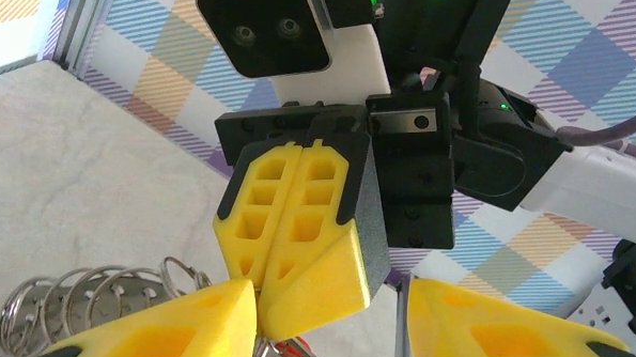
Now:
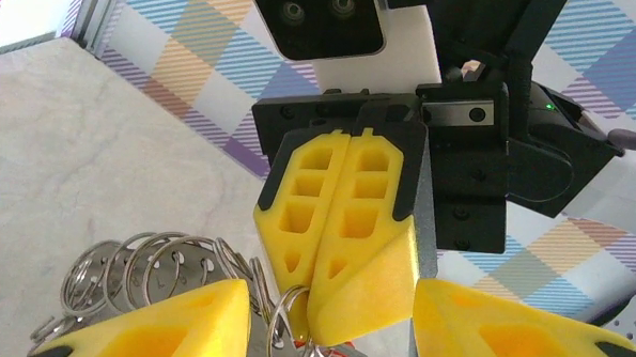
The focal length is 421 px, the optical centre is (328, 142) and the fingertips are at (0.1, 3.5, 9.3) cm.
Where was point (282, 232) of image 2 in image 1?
[238, 239]
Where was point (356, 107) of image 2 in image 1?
[308, 119]
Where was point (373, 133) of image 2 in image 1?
[322, 143]
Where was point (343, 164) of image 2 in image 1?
[295, 173]
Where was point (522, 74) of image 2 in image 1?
[471, 77]
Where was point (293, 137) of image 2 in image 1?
[250, 150]
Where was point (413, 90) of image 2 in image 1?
[363, 101]
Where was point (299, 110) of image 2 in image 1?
[259, 123]
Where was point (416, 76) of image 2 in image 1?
[366, 88]
